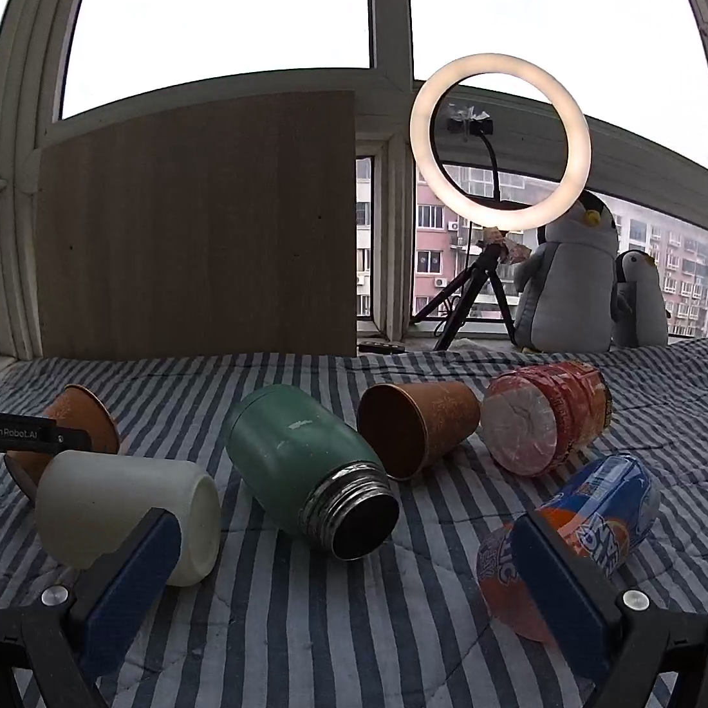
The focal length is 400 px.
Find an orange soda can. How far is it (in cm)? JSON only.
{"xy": [605, 511], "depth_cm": 16.3}
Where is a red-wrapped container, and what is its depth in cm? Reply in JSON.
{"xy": [548, 418], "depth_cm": 25.7}
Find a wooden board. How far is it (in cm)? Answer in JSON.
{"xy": [201, 228], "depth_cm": 51.1}
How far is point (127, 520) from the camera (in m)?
0.17
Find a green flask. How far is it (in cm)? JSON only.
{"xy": [307, 466], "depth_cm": 21.0}
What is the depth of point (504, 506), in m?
0.26
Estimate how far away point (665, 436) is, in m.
0.33
